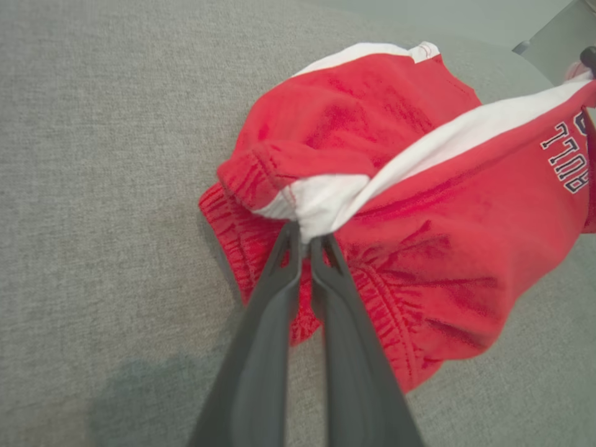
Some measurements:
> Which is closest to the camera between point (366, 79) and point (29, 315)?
Point (29, 315) is closer.
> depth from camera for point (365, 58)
It's roughly 227 mm from the lens.
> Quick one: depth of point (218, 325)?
The depth is 132 mm.
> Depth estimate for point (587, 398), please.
214 mm.
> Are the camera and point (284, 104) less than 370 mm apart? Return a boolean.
True
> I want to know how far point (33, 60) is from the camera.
148 mm or so.
